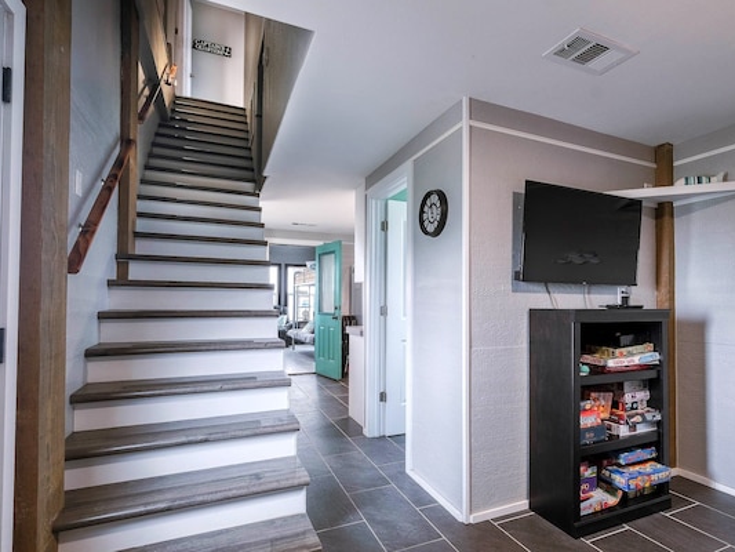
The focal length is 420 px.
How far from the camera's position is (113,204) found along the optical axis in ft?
9.08

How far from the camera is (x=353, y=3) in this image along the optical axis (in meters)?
1.63

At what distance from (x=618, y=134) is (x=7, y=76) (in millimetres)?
3176

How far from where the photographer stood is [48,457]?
1.55 m

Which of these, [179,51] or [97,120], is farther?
[179,51]

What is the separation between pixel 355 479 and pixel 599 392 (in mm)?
1681

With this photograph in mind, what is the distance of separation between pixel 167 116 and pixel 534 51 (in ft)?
14.1

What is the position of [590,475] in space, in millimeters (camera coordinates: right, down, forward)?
(1260, 1121, 2253)

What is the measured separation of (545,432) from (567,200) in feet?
4.44

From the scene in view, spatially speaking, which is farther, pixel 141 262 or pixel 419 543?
pixel 141 262

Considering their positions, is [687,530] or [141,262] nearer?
[687,530]

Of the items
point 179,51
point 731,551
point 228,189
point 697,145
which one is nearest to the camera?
point 731,551

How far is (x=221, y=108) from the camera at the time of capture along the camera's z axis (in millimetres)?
5842

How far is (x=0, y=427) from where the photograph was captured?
4.45ft

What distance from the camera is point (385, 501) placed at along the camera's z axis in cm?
252

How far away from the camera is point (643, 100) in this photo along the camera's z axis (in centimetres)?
228

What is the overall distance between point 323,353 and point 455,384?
4.45 metres

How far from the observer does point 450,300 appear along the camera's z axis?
2446 millimetres

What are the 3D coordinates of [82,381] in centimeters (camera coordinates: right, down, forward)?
(-139, 52, 215)

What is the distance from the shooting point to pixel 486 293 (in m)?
2.35

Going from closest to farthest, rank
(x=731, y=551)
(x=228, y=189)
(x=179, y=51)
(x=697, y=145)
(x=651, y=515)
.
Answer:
(x=731, y=551), (x=651, y=515), (x=697, y=145), (x=228, y=189), (x=179, y=51)

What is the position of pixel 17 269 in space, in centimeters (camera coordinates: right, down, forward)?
(-112, -2, 142)

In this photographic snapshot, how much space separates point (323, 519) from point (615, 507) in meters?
1.65
